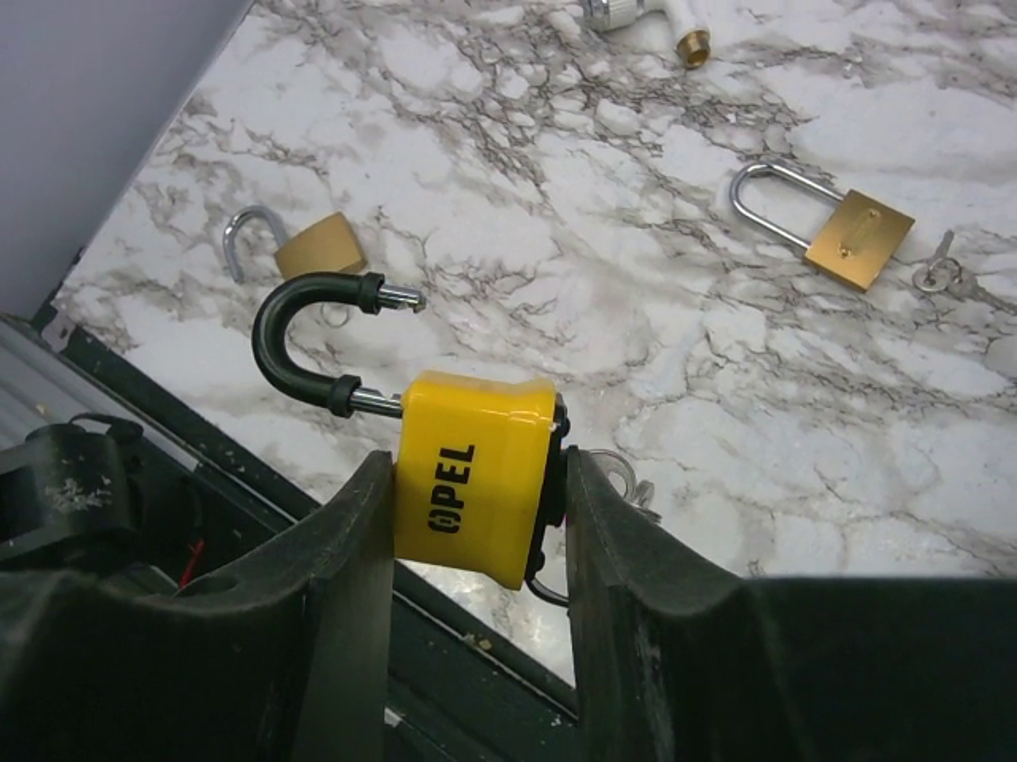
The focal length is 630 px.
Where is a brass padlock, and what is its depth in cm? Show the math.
Position in the image: (863, 234)
Edge pixels: (734, 178), (892, 257)
Span in pixels = sqrt((892 - 734)^2 + (257 - 178)^2) = 177 px
Physical span ≈ 11.4 cm
Distance from the camera = focal length * physical span / span in pixels = 630 * 11.4 / 177 = 40.6 cm
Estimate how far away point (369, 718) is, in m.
0.095
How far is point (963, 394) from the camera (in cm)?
37.8
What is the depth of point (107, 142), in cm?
58.6
